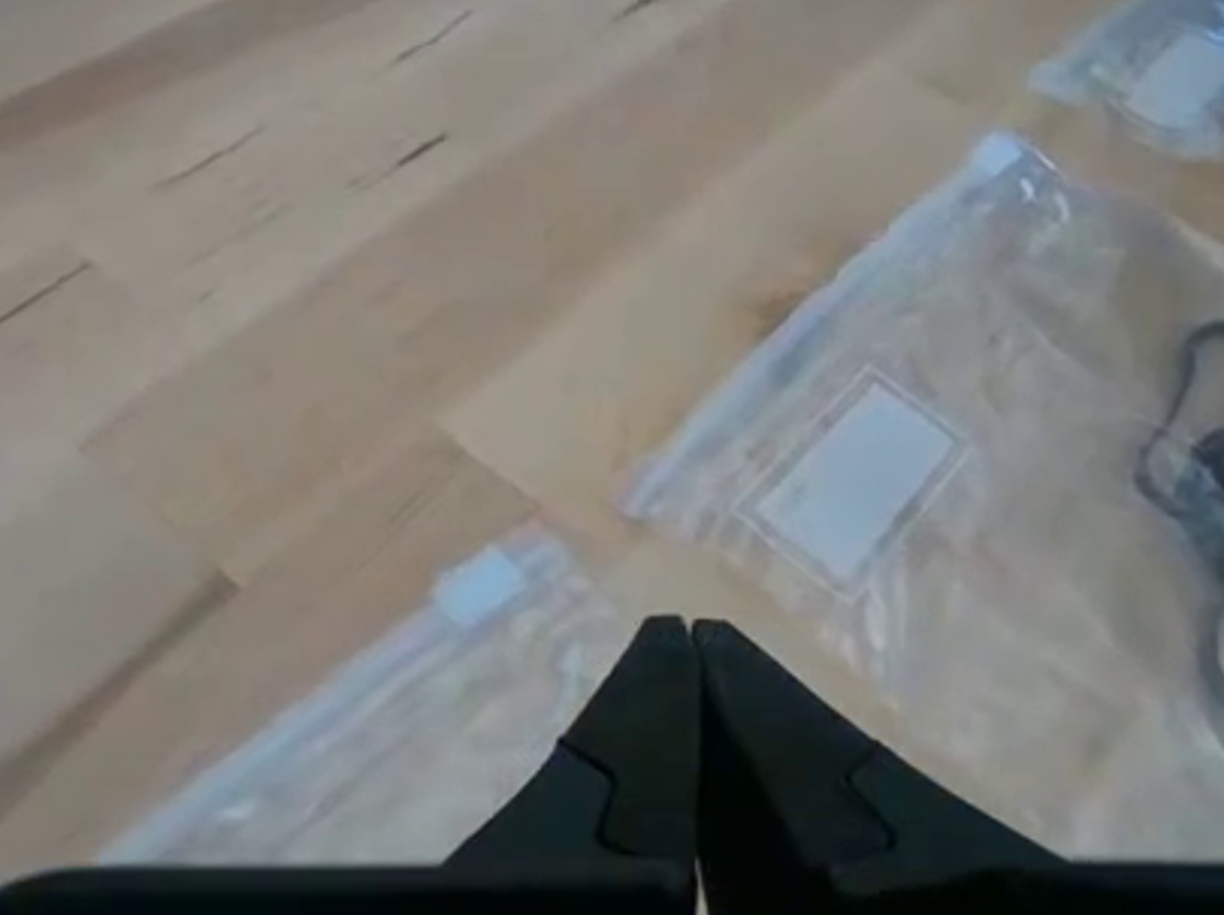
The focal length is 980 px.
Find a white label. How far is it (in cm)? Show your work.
Location: (835, 505)
Opposite edges: (813, 444), (901, 518)
Size in the image = sqrt((901 - 813)^2 + (518 - 444)^2) = 115 px
Real size: about 2.3 cm
Distance from the camera = focal length * real size / size in the image = 980 * 2.3 / 115 = 19.6 cm
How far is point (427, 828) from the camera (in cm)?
14.7
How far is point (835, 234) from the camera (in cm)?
23.3
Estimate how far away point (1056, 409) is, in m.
0.21
